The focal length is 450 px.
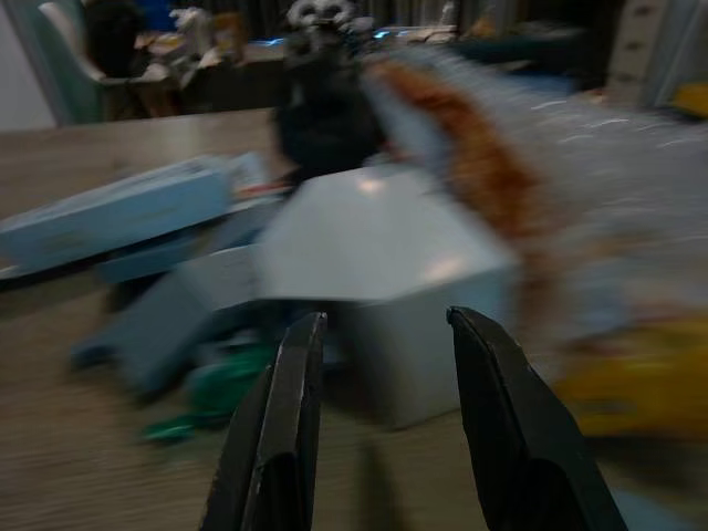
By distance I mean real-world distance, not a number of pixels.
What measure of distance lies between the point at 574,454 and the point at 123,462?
13.6 cm

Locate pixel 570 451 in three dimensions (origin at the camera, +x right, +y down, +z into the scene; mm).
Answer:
(31, 28, 66)

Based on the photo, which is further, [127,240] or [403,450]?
[127,240]

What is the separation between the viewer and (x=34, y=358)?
0.19 metres

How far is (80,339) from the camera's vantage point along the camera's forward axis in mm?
196

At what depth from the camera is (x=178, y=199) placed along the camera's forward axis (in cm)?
25.4

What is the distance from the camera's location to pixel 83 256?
9.84 inches

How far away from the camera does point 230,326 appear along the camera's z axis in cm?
16.8

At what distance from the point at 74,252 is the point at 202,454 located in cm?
16.1

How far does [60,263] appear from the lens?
0.816 ft

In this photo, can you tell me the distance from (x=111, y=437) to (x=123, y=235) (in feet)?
0.43

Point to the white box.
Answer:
(376, 243)

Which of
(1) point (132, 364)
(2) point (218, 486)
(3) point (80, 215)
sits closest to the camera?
(2) point (218, 486)

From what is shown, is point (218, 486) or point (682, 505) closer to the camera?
point (218, 486)

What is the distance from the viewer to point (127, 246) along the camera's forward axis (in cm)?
25.2

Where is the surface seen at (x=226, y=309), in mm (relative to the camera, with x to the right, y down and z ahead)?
(-47, 17, 167)

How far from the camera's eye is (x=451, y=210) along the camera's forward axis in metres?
0.15
